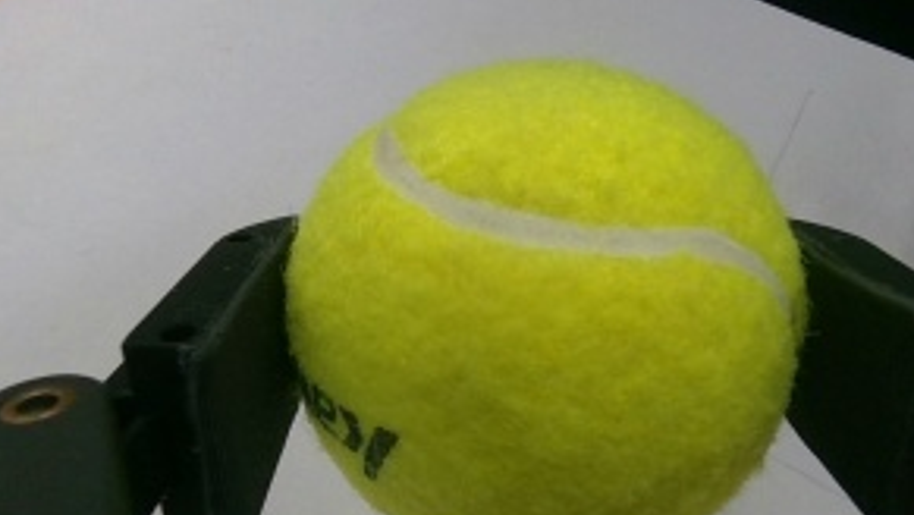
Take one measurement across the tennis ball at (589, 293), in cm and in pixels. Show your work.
Real size: about 6.5 cm
Opposite edges: (319, 429), (774, 201)
Size in the image = sqrt((774 - 319)^2 + (429 - 201)^2) = 509 px
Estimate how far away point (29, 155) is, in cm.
22.8
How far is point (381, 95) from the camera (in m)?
0.267
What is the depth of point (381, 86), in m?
0.270
